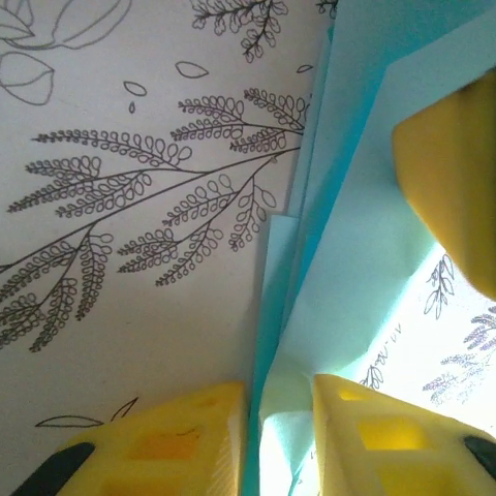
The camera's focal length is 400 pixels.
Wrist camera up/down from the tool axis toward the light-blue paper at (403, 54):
up
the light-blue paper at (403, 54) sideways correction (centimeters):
right: 3
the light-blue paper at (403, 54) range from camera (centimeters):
11
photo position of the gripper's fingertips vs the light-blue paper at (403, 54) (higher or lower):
lower
